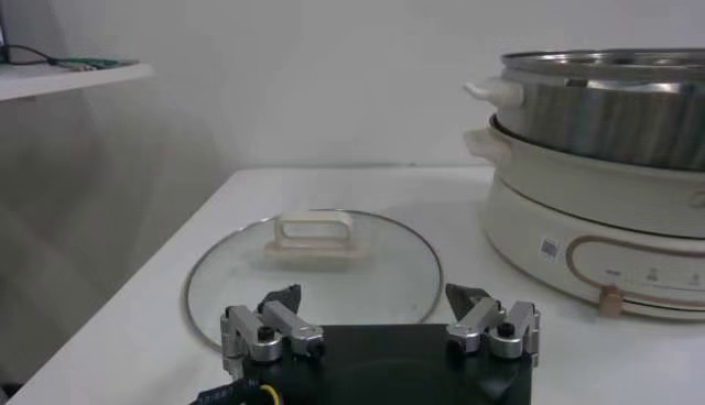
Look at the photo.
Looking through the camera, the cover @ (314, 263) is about 426 millimeters away.
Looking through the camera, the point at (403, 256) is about 434 millimeters away.
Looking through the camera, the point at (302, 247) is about 406 millimeters away.
